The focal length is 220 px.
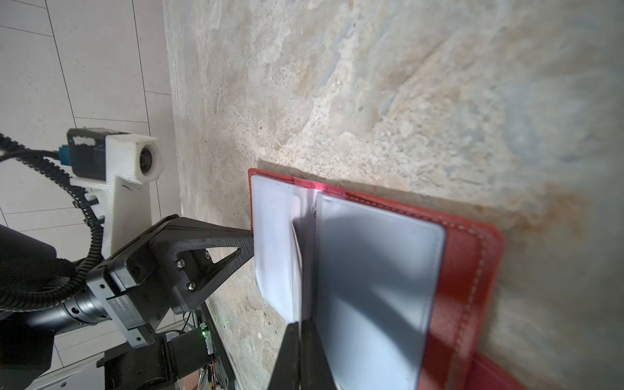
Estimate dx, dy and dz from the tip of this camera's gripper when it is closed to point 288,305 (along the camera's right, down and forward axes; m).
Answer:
(-0.008, 0.013, 0.064)

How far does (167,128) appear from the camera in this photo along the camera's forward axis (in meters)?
0.53

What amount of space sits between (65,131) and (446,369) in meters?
0.67

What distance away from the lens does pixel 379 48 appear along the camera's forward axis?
0.09 meters

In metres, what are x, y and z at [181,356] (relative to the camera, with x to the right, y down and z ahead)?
(-0.204, 0.233, 0.374)

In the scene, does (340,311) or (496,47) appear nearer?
(496,47)

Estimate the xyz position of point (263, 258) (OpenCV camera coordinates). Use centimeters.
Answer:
(-3.0, 3.6, 17.6)

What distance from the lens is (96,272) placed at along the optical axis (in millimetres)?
146

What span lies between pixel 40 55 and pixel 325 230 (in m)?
0.62

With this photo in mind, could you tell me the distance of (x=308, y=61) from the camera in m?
0.12

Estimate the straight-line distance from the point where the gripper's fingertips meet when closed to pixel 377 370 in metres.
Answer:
0.04

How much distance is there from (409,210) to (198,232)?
0.516 feet

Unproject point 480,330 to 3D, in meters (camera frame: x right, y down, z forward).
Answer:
(0.059, 0.037, 0.072)

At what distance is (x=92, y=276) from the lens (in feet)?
0.48

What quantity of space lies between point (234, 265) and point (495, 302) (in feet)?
0.56

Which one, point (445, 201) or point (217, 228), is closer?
point (445, 201)

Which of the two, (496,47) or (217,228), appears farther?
(217,228)

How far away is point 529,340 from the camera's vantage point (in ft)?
0.20

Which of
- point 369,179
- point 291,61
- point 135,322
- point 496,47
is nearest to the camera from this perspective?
point 496,47

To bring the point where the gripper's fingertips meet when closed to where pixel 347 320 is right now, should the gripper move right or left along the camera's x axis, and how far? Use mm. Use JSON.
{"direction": "right", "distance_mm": 25}

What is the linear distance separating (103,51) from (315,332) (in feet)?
2.06

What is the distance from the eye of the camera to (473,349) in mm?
72

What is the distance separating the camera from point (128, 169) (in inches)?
5.95

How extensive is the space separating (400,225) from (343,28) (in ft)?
0.28

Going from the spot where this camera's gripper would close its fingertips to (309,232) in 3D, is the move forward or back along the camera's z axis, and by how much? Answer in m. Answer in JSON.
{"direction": "forward", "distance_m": 0.037}

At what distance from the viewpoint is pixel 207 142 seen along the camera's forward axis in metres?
0.29

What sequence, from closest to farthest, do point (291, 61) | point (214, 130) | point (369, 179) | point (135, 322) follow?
point (369, 179) → point (291, 61) → point (135, 322) → point (214, 130)
